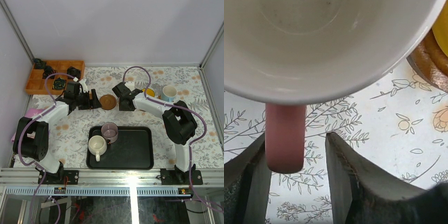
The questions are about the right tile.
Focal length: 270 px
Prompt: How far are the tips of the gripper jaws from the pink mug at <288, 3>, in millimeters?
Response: 74 millimeters

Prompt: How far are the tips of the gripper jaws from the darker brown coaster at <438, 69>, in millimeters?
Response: 101 millimeters

